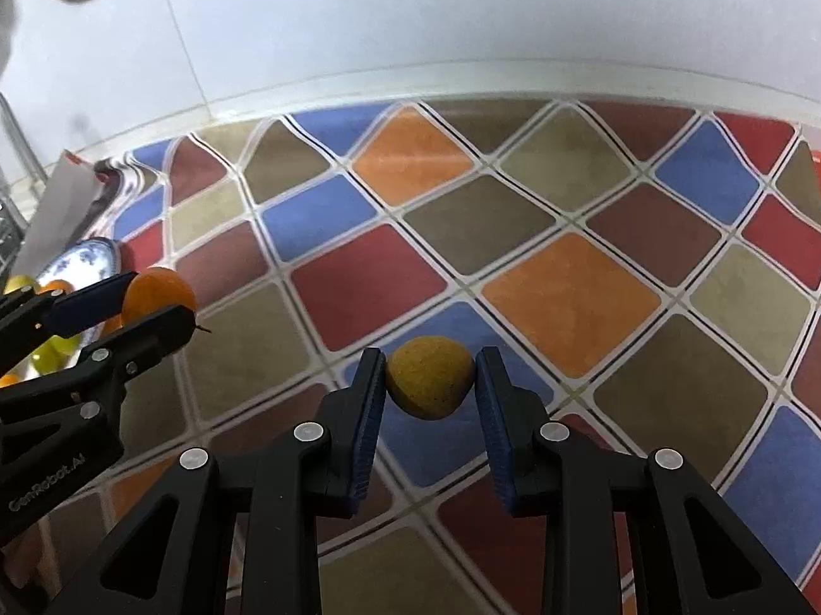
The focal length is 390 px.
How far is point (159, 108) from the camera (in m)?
0.310
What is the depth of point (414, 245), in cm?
21.9
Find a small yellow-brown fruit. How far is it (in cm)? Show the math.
Position in the image: (429, 378)
Opposite edges: (430, 335), (430, 420)
Size in pixels = 420 - 335 = 85 px
Actual size ≈ 2.5 cm
Depth = focal length * actual size / size in pixels = 390 * 2.5 / 85 = 11.5 cm
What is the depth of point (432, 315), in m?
0.184
